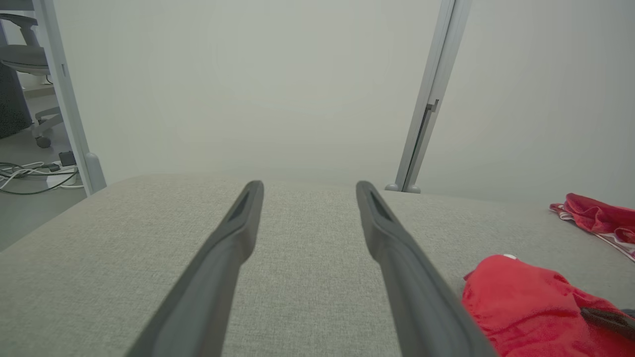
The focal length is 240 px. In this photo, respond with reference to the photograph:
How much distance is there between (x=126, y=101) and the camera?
0.662 m

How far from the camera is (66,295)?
0.206 m

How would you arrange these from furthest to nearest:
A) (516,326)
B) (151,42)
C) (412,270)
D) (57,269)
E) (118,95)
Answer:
(118,95) → (151,42) → (57,269) → (516,326) → (412,270)

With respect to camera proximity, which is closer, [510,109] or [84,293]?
[84,293]

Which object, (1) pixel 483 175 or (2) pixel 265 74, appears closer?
(2) pixel 265 74

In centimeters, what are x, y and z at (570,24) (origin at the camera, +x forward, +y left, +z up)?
(53.6, -59.9, 35.3)

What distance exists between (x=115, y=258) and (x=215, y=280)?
26.7 centimetres

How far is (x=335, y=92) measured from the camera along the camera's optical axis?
0.632 meters

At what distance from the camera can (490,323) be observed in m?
0.183

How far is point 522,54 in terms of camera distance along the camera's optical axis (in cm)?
57.2

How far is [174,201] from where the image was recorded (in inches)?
13.98

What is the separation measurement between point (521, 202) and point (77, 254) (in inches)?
40.28

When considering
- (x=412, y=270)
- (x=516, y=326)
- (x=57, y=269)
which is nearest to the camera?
(x=412, y=270)

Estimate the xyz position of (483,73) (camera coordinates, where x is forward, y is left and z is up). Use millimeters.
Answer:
(597, -417, 251)

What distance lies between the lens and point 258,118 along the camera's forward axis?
2.198ft

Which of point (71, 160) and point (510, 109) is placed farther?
point (71, 160)

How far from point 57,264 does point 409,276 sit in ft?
1.135

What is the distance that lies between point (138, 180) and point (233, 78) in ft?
1.121

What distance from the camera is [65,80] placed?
64.9 cm

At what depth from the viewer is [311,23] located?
0.567m

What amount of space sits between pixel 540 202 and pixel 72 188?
173.7cm

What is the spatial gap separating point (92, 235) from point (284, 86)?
0.496 m

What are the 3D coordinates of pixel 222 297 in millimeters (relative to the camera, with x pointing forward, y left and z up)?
(64, 25, -33)
